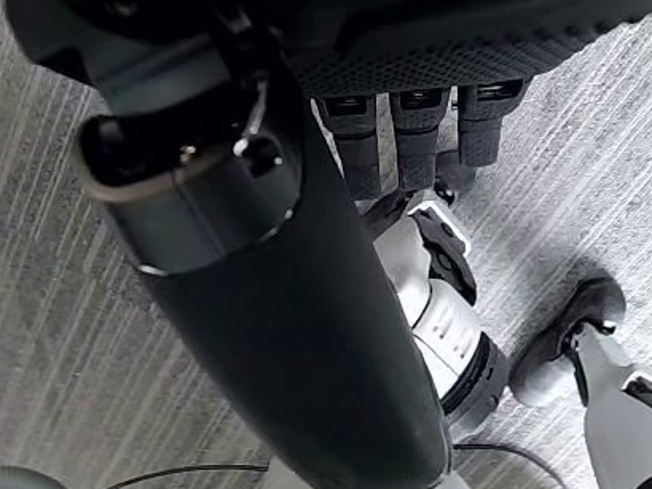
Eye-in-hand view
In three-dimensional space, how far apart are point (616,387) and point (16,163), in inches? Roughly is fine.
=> 30
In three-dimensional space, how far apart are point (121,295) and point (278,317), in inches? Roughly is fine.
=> 27
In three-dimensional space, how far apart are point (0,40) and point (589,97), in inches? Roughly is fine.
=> 27
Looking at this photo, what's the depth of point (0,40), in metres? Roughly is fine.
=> 0.61
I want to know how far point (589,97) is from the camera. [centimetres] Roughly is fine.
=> 52
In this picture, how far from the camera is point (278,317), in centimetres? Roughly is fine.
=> 7
